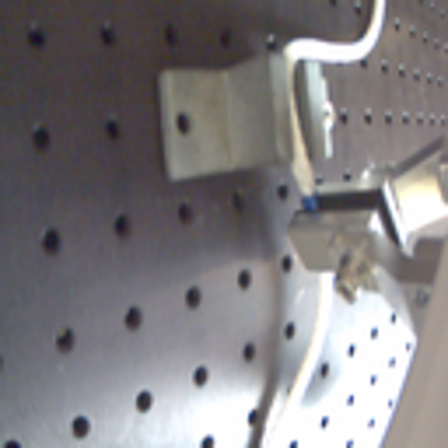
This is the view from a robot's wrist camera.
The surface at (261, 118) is 2 centimeters above the table.
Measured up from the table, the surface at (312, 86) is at 3 centimeters.
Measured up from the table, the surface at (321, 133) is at 3 centimeters.
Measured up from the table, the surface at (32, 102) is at 0 centimeters.
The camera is 12 centimeters above the table.
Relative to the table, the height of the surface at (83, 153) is 0 centimeters.
